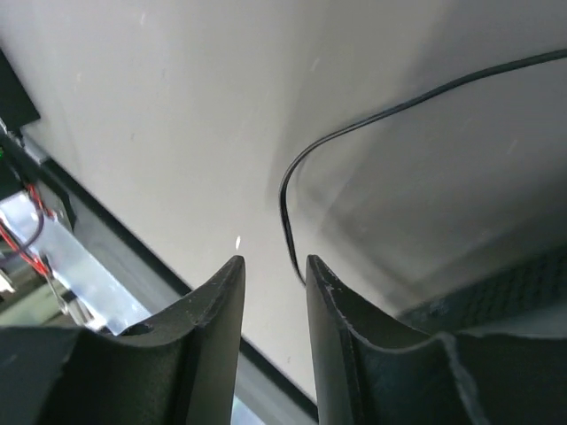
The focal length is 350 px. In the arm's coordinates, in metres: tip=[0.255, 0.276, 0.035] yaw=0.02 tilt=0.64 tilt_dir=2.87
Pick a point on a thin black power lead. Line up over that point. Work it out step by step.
Thin black power lead: at (375, 119)
Spot straight below the gripper: (306, 230)
Gap right in the picture: about 0.024 m
Gap up in the picture: about 0.064 m
Picture right, in the arm's axes = (cos(yaw), sin(yaw)) = (cos(0.02), sin(0.02)) = (1.000, 0.020)
Picture up, in the arm's axes = (-sin(yaw), cos(yaw)) = (-0.020, 1.000)
Move = gap right * picture right + gap up * picture up = 0.024 * (1.000, 0.020) + 0.064 * (-0.020, 1.000) = (0.023, 0.064) m
Goal = tip + move = (0.255, 0.276) + (0.023, 0.064) = (0.278, 0.340) m
Distance to move = sqrt(0.023^2 + 0.064^2) = 0.068 m
Already lined up (within 0.02 m)? 0.068 >= 0.02, so no
